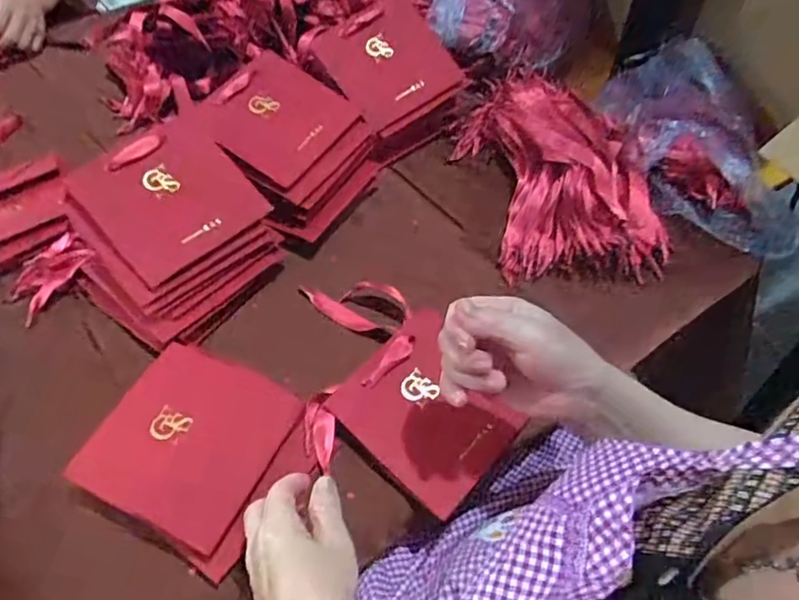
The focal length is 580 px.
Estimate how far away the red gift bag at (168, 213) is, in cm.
57.4
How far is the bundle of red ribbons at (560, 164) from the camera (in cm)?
67.9
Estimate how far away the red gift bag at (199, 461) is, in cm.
48.4
